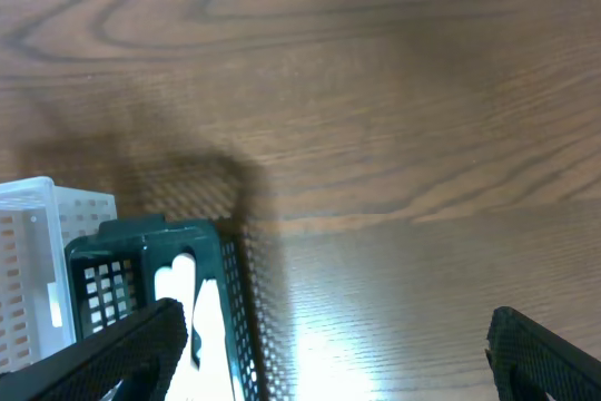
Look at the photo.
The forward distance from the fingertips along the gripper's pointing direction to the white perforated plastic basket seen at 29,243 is 24.3 cm.
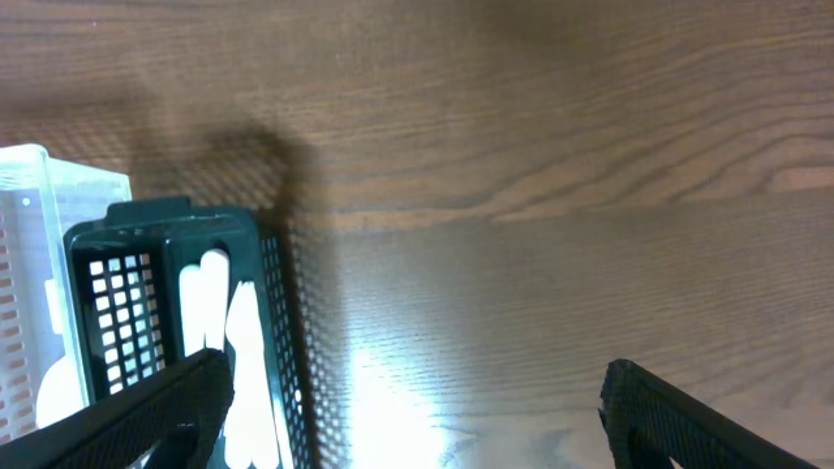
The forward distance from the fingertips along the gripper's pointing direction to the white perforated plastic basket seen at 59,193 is 18.4 cm.
